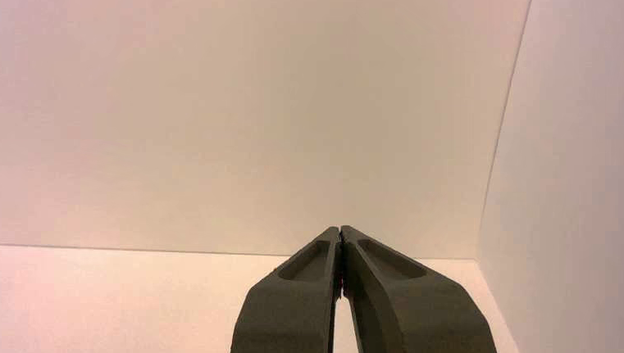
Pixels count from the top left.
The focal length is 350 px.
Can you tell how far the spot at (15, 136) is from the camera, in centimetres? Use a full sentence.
Seen from the camera, the spot at (15, 136) lies at a depth of 63.6cm.
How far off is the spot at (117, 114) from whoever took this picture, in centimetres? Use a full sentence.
From the lens, the spot at (117, 114) is about 59.6cm away.
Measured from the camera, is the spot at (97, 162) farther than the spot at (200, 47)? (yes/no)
yes
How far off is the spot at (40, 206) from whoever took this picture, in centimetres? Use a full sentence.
The spot at (40, 206) sits 70.0cm from the camera.
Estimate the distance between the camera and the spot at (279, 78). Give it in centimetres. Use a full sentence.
Measured from the camera, the spot at (279, 78) is 54.3cm away.
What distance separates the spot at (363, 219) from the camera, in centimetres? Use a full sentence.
From the lens, the spot at (363, 219) is about 63.8cm away.
